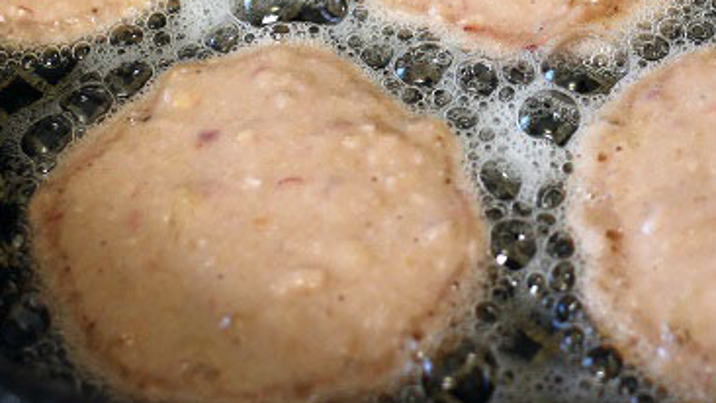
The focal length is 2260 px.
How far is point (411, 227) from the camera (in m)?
0.398
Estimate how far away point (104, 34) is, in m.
0.431
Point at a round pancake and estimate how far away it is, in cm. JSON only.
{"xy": [259, 237], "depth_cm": 39.5}
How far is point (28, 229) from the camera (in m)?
0.406
